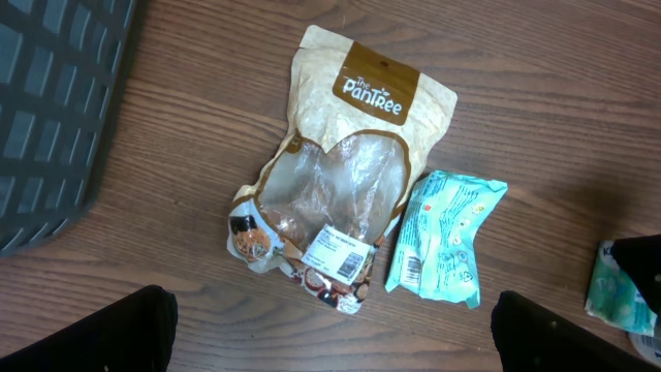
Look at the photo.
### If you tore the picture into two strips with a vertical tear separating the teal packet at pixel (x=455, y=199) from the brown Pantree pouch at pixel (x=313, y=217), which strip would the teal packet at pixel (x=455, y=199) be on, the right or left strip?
right

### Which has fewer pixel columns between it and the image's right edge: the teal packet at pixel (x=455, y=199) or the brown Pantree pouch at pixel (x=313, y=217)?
the teal packet

